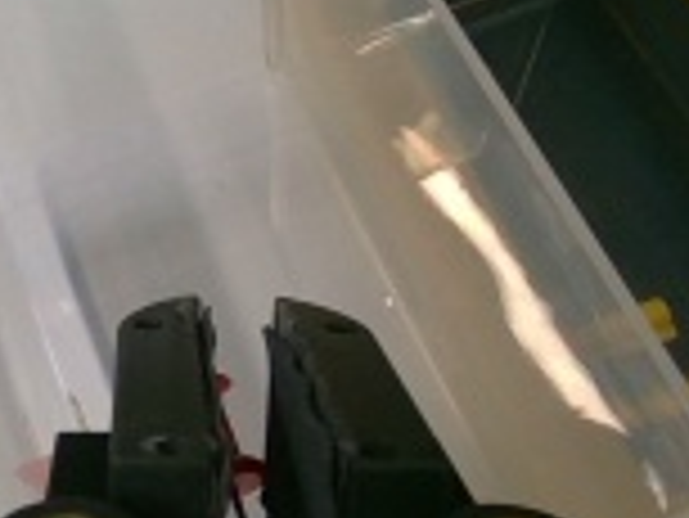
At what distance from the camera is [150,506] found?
0.075m

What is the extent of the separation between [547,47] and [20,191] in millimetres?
118

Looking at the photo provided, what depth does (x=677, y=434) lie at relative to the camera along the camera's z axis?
0.336 feet

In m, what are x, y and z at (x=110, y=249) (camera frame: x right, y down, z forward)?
(-0.052, -0.002, 0.213)

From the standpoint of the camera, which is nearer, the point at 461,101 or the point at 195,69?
the point at 461,101

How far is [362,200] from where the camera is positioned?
0.715 feet

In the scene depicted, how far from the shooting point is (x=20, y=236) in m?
0.213

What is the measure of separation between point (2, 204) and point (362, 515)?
165 mm

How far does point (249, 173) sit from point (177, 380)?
0.457 ft

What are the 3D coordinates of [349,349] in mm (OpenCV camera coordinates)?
(0, 9, 95)

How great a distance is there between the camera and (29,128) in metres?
0.200

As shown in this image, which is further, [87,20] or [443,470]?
[87,20]

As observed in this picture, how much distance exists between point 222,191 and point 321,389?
0.457ft

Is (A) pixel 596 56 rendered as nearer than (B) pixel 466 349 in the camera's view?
No

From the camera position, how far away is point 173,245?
0.705ft

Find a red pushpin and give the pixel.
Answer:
(236, 466)

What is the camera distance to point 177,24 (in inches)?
7.12

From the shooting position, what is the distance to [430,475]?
7.5 centimetres
